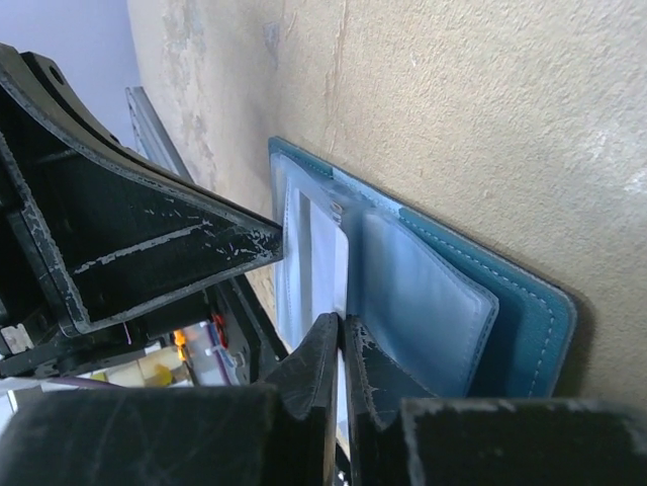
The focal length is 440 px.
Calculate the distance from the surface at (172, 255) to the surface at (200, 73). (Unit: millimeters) ~159 mm
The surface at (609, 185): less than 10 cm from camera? yes
